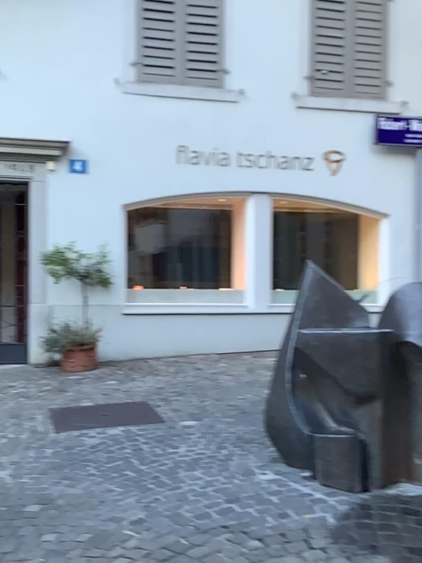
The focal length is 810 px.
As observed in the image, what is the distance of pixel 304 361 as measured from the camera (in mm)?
4441

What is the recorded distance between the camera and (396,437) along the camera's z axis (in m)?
4.21

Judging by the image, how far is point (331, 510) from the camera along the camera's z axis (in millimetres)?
3867

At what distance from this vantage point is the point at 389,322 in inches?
168

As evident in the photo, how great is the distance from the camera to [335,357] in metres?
4.24

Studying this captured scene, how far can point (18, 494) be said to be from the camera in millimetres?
4431

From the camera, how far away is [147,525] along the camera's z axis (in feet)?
12.6
